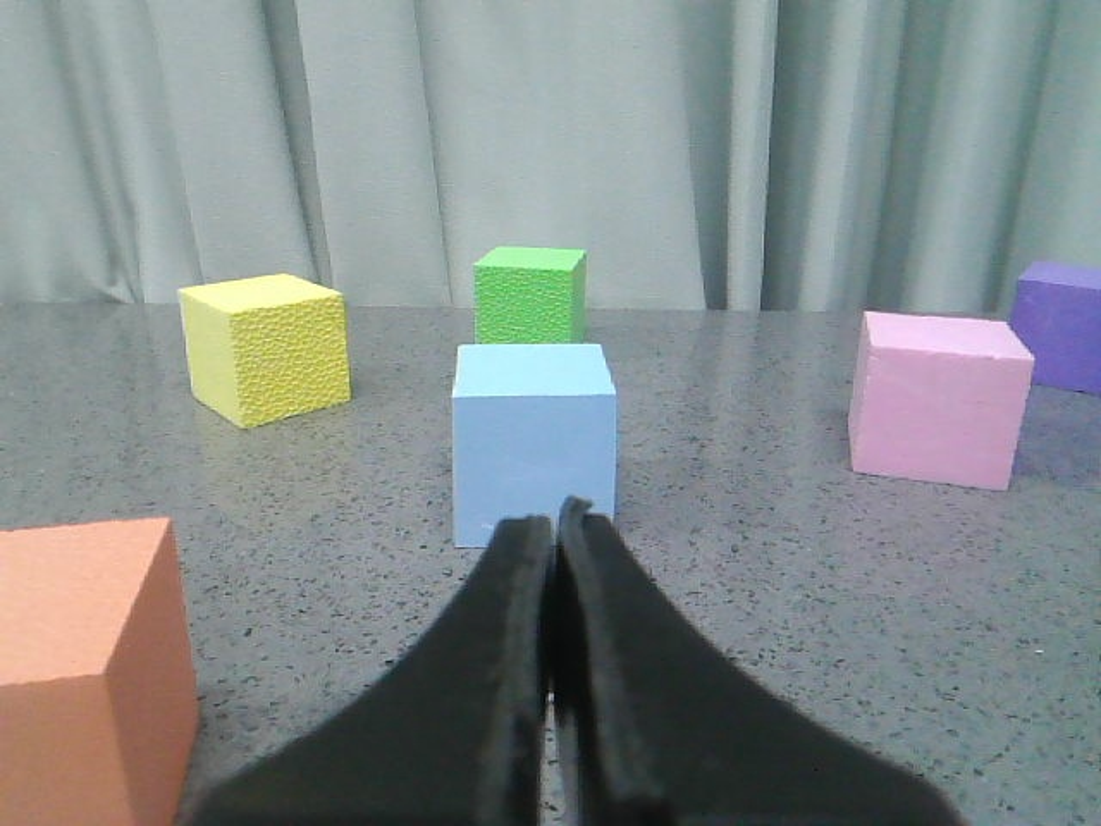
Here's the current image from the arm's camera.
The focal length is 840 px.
**Is the orange cube at pixel column 97, row 671 farther from the camera than the green cube at pixel column 528, row 288, or is it the other way around?**
green cube

**Is the pink cube at pixel column 938, row 382 farther from the camera than the yellow cube at pixel column 265, row 339, or is it the other way around?**
yellow cube

**How far would I have to move to get from the yellow cube at pixel column 265, row 339 to the orange cube at pixel column 97, row 671 in a straight line? (in centimetres)**
27.1

**Looking at the yellow cube at pixel column 265, row 339, how wide is it? (in centimetres)**
8.3

**Range to the purple cube at pixel column 1057, row 308? (in centimetres)**
47.6

